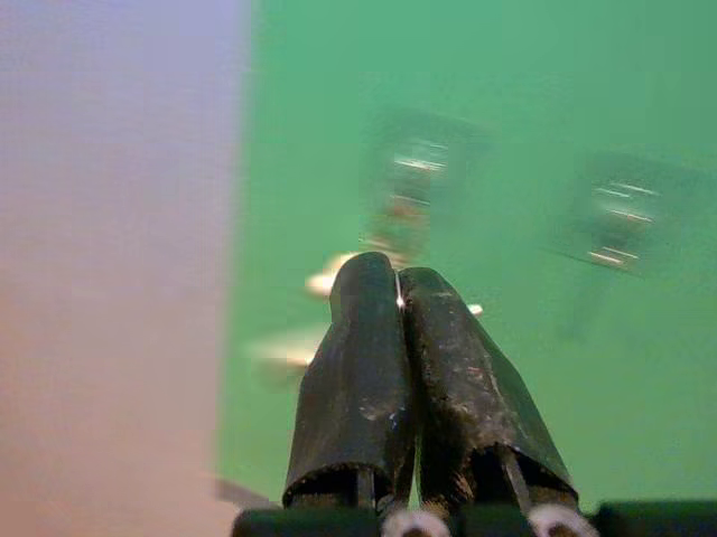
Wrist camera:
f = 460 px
Measured from the camera, pixel [422, 345] is 67 millimeters away.
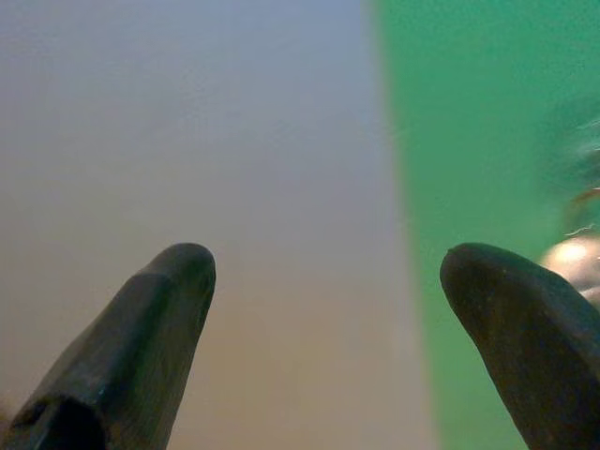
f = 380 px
Measured from the camera, pixel [508, 288] is 76 millimeters away.
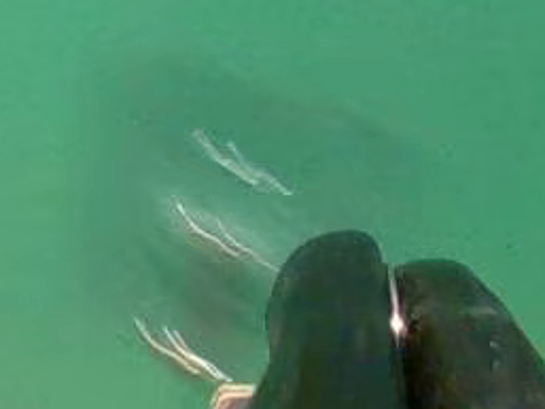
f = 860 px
Measured from the camera, pixel [124, 342] is 152 millimeters away.
